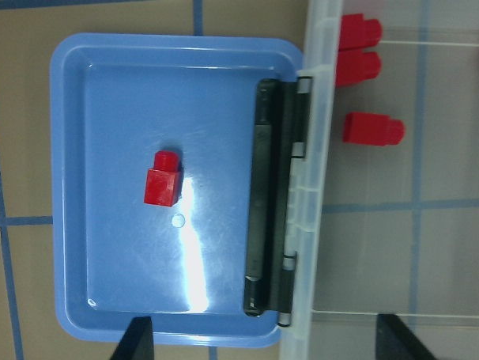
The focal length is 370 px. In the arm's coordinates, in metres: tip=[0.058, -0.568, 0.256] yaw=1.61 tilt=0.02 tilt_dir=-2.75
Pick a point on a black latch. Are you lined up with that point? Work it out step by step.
Black latch: pixel (271, 198)
Where the gripper would land: (252, 255)
Offset right in the picture ≈ 0.015 m
Offset up in the picture ≈ 0.041 m
Picture right, in the arm's axes = (cos(yaw), sin(yaw)) = (cos(1.61), sin(1.61)) = (-0.039, 0.999)
Picture up, in the arm's axes = (-sin(yaw), cos(yaw)) = (-0.999, -0.039)
Move = offset right · picture right + offset up · picture up = 0.015 · (-0.039, 0.999) + 0.041 · (-0.999, -0.039) = (-0.042, 0.013) m
Goal = tip + move = (0.058, -0.568) + (-0.042, 0.013) = (0.016, -0.555) m
Length of the move = √((-0.042)² + 0.013²) = 0.044 m
Lined up (within 0.02 m)? 0.044 ≥ 0.02, so no
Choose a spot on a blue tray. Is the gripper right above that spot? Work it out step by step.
Blue tray: pixel (105, 262)
Where the gripper would land: (252, 255)
Offset right in the picture ≈ -0.165 m
Offset up in the picture ≈ -0.046 m
Picture right, in the arm's axes = (cos(yaw), sin(yaw)) = (cos(1.61), sin(1.61)) = (-0.039, 0.999)
Picture up, in the arm's axes = (-sin(yaw), cos(yaw)) = (-0.999, -0.039)
Move = offset right · picture right + offset up · picture up = -0.165 · (-0.039, 0.999) + (-0.046) · (-0.999, -0.039) = (0.052, -0.163) m
Goal = tip + move = (0.058, -0.568) + (0.052, -0.163) = (0.110, -0.731) m
Length of the move = √(0.052² + (-0.163)²) = 0.171 m
Lined up (within 0.02 m)? 0.171 ≥ 0.02, so no
